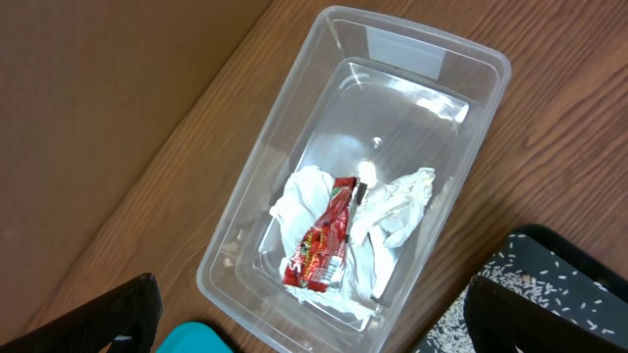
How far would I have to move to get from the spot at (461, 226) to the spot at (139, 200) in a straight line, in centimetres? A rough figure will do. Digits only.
45
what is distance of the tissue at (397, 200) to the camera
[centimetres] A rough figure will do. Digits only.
34
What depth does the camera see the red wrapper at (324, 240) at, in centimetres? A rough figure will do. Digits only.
34
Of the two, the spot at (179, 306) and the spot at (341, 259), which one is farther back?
spot at (179, 306)
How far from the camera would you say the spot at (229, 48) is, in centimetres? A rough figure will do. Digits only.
45
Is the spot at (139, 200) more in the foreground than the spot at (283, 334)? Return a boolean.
False
